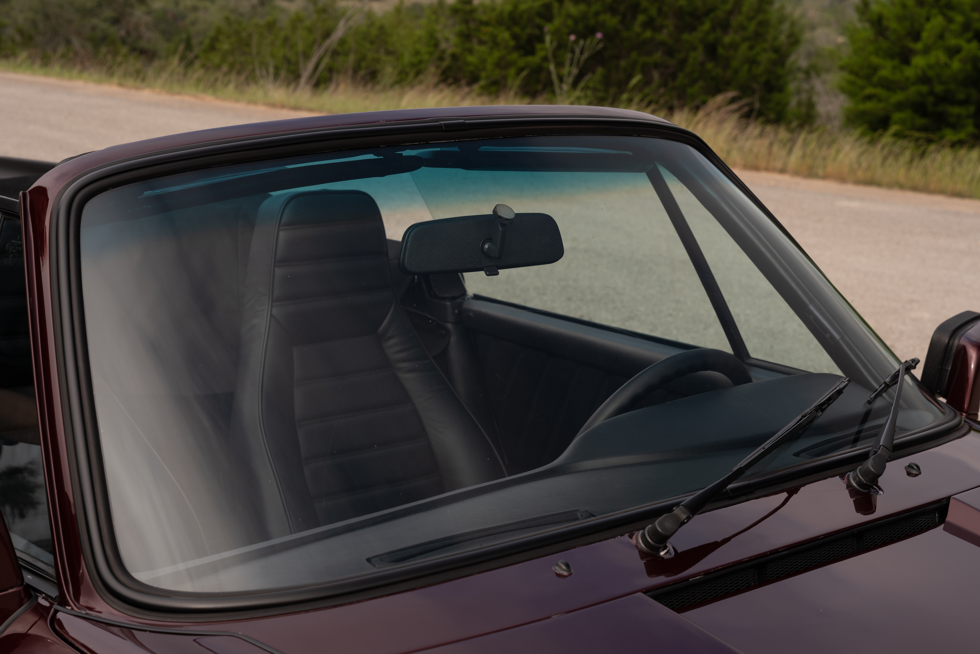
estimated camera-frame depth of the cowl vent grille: 1.56 metres
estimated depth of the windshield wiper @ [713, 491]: 1.55 metres
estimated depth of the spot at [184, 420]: 1.61 metres
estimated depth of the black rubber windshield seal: 1.47 metres
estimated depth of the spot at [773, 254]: 2.04 metres
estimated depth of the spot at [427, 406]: 1.91 metres
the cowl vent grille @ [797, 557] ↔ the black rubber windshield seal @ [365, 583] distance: 0.49 metres
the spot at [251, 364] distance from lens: 1.77 metres
